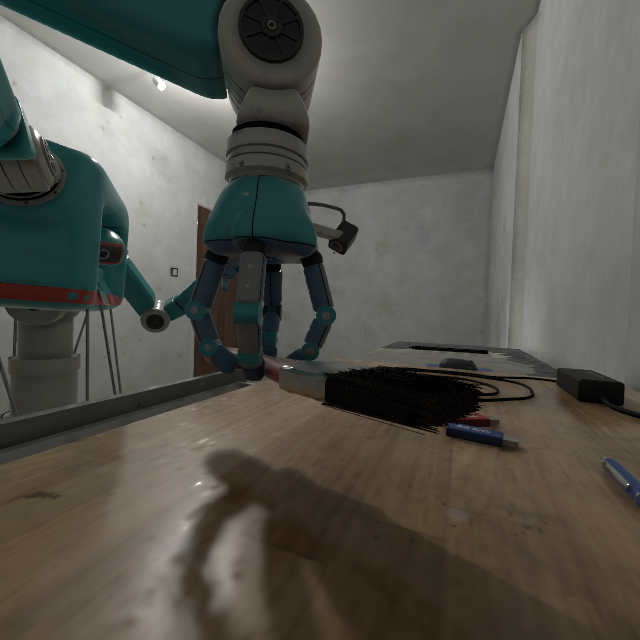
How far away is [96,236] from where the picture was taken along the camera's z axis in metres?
0.63

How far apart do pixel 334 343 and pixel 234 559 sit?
14.488ft

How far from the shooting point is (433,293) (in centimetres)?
403.5

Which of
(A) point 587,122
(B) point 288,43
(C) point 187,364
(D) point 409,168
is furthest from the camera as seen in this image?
(D) point 409,168

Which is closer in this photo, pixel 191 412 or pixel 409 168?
pixel 191 412

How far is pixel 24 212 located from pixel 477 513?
2.383 feet

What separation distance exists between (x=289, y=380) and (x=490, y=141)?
387.1 centimetres

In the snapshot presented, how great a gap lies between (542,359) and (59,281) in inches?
63.75

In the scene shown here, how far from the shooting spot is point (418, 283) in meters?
4.10

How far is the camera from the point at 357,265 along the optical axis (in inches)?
173.41

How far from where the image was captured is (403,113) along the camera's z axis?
2.82 metres

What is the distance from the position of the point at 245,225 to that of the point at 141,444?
173 millimetres

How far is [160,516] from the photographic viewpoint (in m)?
0.16

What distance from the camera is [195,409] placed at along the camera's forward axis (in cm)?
33.0

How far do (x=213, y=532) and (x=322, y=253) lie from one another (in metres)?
4.56

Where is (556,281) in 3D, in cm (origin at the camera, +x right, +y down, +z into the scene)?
(87.3, -14.2, 123.7)

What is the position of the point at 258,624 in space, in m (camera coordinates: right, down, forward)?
(-0.020, 0.097, 0.106)

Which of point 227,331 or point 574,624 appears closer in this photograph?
point 574,624

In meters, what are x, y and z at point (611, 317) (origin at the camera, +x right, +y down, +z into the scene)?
(0.667, -0.006, 0.767)

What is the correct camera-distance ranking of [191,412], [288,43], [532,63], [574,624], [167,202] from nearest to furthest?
[574,624], [288,43], [191,412], [532,63], [167,202]

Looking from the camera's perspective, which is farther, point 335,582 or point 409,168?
point 409,168

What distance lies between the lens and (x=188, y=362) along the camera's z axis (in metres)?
3.49

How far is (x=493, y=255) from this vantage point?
128.99 inches
